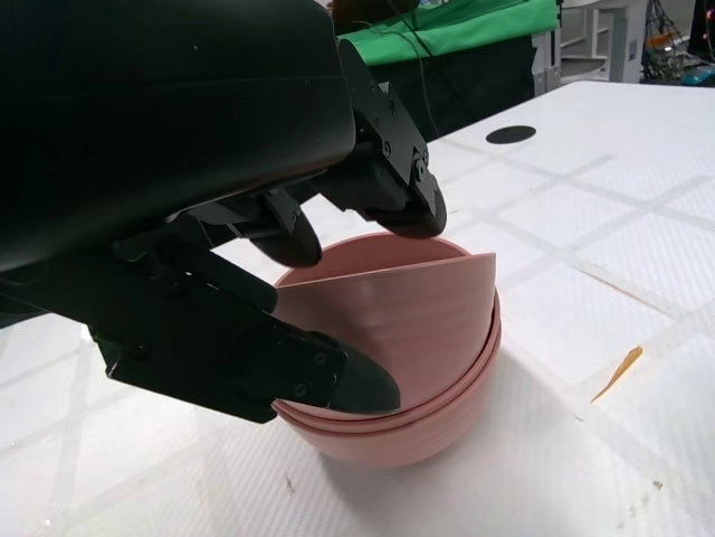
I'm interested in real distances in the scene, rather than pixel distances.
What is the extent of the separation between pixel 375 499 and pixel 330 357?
13.2 cm

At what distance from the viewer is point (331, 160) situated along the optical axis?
9.5 cm

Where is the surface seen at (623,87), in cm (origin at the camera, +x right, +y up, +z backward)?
(33.8, 23.5, -57.0)

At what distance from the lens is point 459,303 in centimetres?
16.3

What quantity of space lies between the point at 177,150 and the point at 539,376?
22.3cm

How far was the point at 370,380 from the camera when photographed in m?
0.116

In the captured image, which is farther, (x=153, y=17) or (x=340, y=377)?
(x=340, y=377)

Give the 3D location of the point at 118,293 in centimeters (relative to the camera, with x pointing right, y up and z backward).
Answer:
(-4.5, -0.5, -8.0)

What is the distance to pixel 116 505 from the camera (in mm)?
235

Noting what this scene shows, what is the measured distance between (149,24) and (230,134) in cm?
1.9

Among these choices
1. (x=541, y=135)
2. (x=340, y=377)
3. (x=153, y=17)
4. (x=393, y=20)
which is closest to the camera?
(x=153, y=17)

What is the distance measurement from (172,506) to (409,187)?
202 mm

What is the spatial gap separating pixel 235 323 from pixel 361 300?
0.052 m

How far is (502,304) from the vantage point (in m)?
0.291

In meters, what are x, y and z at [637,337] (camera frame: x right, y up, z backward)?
(0.151, -0.038, -0.243)

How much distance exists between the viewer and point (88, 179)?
6.0 cm

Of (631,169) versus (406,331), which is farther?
(631,169)

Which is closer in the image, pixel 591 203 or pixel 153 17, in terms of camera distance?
pixel 153 17

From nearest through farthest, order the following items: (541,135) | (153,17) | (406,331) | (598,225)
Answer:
(153,17) < (406,331) < (598,225) < (541,135)

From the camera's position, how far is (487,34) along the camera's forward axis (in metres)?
0.817

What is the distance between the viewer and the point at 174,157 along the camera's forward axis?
6.8cm

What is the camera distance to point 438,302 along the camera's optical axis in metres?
0.154

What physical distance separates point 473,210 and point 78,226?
373mm
